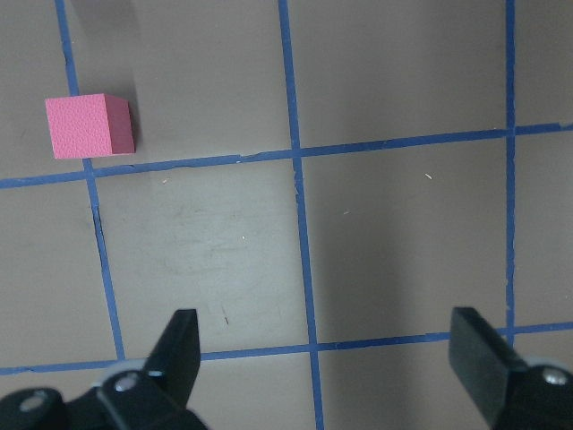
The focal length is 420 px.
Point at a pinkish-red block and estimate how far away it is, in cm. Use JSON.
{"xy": [90, 125], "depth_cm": 41.2}
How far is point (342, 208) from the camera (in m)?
0.48
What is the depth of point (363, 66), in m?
0.46
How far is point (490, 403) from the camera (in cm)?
11.3
